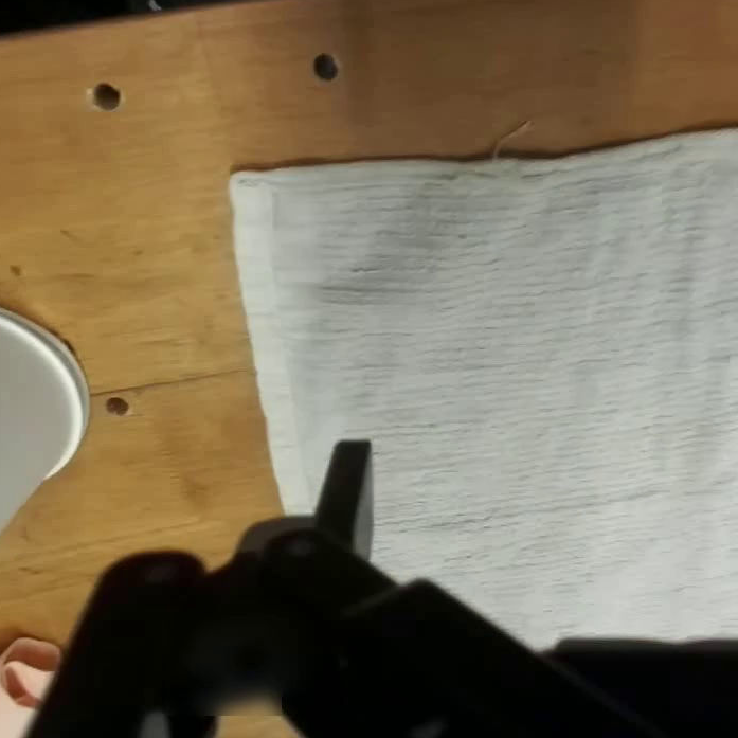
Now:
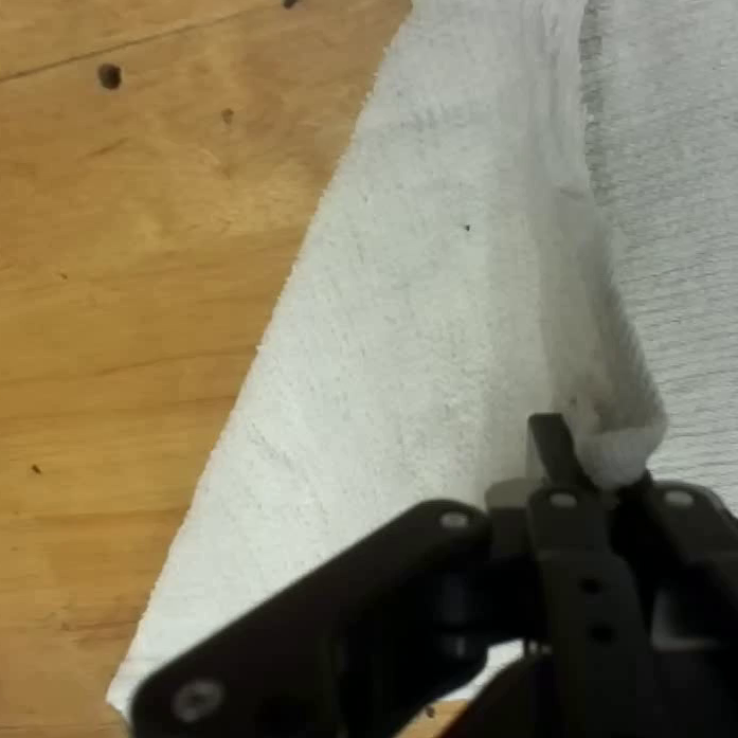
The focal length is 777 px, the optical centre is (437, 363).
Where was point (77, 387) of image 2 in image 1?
hidden
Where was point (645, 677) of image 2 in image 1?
on the gripper
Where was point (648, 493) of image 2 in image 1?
on the gripper
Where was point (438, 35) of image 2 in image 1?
out of view
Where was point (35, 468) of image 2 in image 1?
hidden
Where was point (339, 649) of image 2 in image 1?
on the gripper
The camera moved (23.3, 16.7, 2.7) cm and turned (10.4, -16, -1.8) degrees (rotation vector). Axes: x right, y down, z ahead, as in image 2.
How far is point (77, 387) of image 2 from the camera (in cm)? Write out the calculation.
In image 1: hidden, so can't triangulate
Depth ≈ 33.7 cm
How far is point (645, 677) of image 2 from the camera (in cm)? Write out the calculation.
In image 1: it moves with the camera, so can't triangulate
Depth ≈ 8.0 cm
